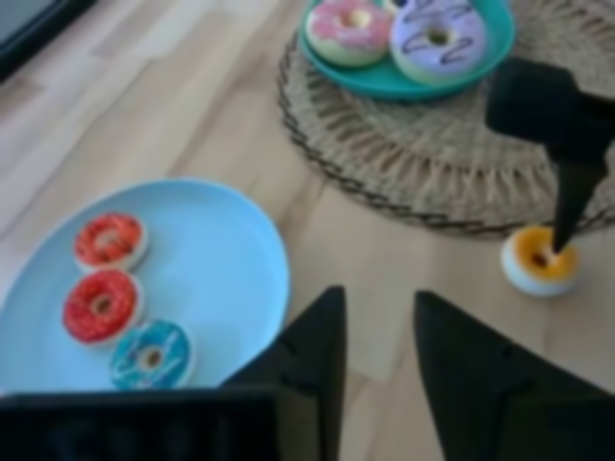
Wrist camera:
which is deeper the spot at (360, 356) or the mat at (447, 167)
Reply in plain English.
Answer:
The mat at (447, 167), I'd say.
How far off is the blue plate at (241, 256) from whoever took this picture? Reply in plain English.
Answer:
Maybe 316 mm.
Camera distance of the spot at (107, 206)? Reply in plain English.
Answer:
336 mm from the camera.
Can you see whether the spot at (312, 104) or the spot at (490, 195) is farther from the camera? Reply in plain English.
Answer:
The spot at (312, 104) is further away.
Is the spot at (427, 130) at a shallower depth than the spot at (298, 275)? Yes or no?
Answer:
no
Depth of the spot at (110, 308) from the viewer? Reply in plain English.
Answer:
287 mm, roughly.
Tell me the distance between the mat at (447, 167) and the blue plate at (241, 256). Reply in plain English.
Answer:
Around 185 mm, point to point.
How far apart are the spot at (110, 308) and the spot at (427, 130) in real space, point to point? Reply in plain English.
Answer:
Looks like 287 mm.
